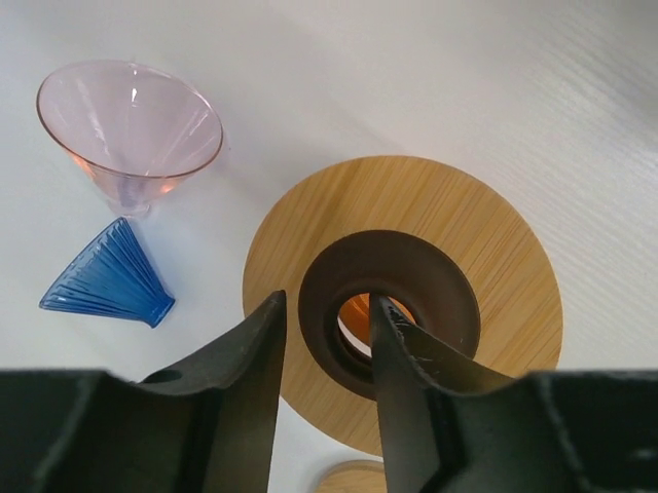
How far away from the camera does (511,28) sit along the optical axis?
0.235 meters

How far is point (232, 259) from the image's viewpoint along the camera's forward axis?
0.335 metres

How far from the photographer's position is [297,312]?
162 mm

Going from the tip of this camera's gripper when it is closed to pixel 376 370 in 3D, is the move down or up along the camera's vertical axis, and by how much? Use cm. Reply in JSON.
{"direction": "down", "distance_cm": 2.0}

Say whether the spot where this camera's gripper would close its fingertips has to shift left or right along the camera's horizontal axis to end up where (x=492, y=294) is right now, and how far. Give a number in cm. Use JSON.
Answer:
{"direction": "right", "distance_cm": 5.6}

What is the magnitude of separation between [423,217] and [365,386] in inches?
2.67

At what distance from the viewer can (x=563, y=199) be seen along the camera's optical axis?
0.245 meters

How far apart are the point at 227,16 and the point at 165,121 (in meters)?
0.096

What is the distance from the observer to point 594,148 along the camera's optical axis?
23.4 centimetres

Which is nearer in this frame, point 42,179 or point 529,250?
point 529,250

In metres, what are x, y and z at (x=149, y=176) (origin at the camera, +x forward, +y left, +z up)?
(0.340, 0.155, 0.063)

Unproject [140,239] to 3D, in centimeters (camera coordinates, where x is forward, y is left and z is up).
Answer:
(36.3, 17.5, 0.9)

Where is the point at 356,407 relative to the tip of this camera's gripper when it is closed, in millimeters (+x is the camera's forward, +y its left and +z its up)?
(13, -11, -46)

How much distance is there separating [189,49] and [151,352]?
0.904ft

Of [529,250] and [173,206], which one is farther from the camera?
[173,206]

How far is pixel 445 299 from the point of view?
134 mm

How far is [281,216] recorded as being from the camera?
15.5 centimetres

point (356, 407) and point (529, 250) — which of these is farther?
point (356, 407)

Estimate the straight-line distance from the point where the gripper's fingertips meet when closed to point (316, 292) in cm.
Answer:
0.5

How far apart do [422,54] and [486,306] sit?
0.186 m

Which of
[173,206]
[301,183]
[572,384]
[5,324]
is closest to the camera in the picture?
[572,384]

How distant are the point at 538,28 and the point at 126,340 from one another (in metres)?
0.425

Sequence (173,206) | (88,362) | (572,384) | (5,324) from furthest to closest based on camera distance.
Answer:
(5,324) > (88,362) > (173,206) > (572,384)

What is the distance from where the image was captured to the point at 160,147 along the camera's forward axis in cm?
33.5

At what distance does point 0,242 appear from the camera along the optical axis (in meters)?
0.428

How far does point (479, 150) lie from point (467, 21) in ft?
0.255

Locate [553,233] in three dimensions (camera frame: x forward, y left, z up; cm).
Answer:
(25.1, -13.9, 1.0)
